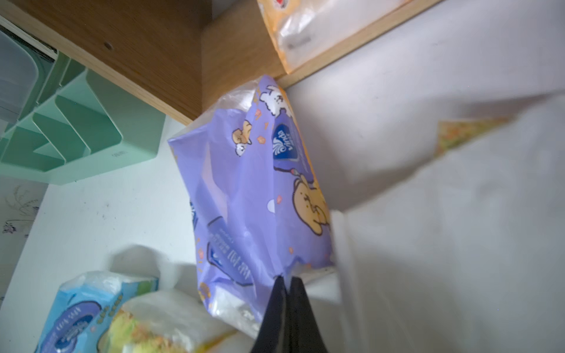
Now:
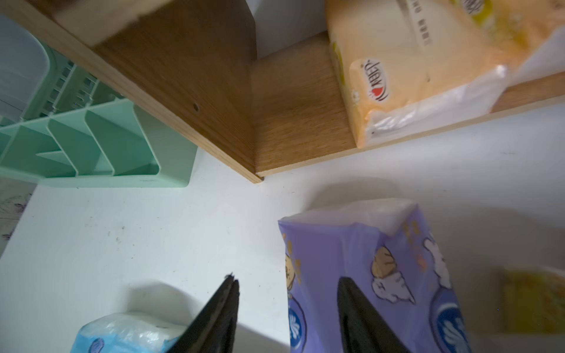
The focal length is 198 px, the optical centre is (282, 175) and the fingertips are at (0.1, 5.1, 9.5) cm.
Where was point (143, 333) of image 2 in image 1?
[106, 279]
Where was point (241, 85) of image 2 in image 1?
[184, 46]
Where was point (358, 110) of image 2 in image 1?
[266, 22]
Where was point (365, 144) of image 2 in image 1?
[290, 65]
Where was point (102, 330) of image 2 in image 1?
[75, 283]
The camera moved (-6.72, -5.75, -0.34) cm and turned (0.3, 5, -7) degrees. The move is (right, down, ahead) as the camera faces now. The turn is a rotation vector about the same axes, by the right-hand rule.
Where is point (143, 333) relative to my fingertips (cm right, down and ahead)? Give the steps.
Match in image 1: (106, 279)
Lens distortion: small
With the camera's turn undone = (106, 279) rotated by (-0.3, -5, 7) degrees = (59, 264)
Disparity in x = 59 − 143 = -84 px
Pixels from centre = 59 − 282 = -223 px
Depth = (focal length × move right − pixels from centre × move ahead) ÷ disparity = (198 × (-6.72) − (-223) × (-0.34)) ÷ (-84) = (-1330.56 − 75.82) ÷ (-84) = -1406.38 ÷ (-84) = 16.7 cm
Right of the camera ≈ -11.7 cm
Down from the camera ≈ 12.4 cm
From the fingertips = (right, down, depth) − fingertips = (-11.7, 12.4, 16.7) − (0.1, 5.1, 9.5) = (-11.8, 7.3, 7.2) cm
Between the fingers? no
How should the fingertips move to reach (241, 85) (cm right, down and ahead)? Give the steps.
Match in image 1: (184, 46)
Lens distortion: small
With the camera's turn undone = (184, 46) rotated by (-0.3, -5, 7) degrees = (179, 29)
Disparity in x = 179 − 241 = -62 px
Pixels from centre = 179 − 282 = -103 px
Depth = (focal length × move right − pixels from centre × move ahead) ÷ disparity = (198 × (-6.72) − (-103) × (-0.34)) ÷ (-62) = (-1330.56 − 35.02) ÷ (-62) = -1365.58 ÷ (-62) = 22.0 cm
Right of the camera ≈ -4.6 cm
Down from the camera ≈ -9.3 cm
From the fingertips = (right, down, depth) − fingertips = (-4.6, -9.3, 22.0) − (0.1, 5.1, 9.5) = (-4.7, -14.4, 12.5) cm
Between the fingers? no
